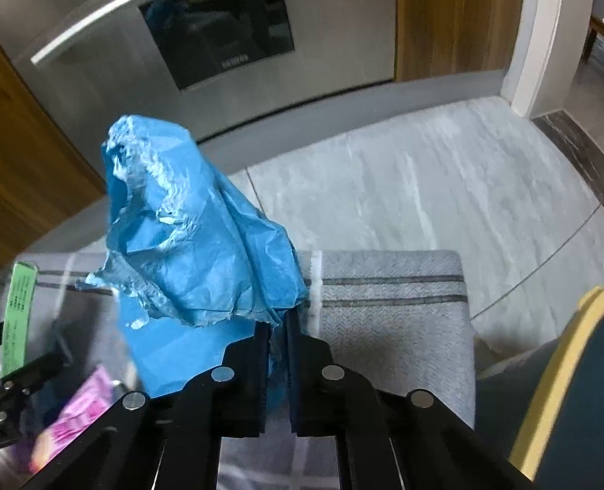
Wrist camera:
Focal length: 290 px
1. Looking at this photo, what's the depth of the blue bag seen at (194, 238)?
Approximately 0.09 metres.
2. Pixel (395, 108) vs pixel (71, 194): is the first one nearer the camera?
No.
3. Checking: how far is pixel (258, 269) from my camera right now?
That's 0.11 metres.
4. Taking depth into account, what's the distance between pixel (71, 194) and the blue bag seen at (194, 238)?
roughly 0.51 metres
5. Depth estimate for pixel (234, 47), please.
Looks like 0.34 metres.
